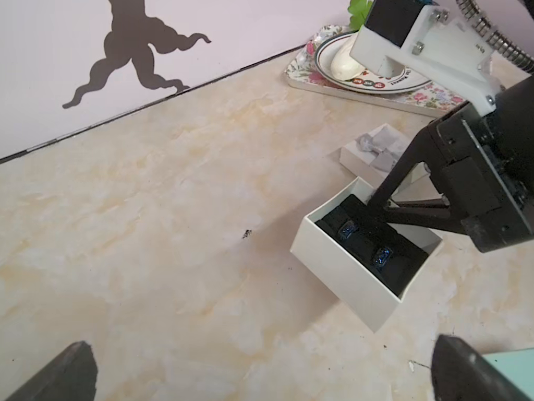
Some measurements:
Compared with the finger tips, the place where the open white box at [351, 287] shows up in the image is higher.
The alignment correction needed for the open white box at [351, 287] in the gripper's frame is 5.8 cm right and 7.6 cm down.
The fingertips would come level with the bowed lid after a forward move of 32.1 cm.
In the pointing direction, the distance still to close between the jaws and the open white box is 10.1 cm.
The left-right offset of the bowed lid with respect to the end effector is 14.2 cm right.
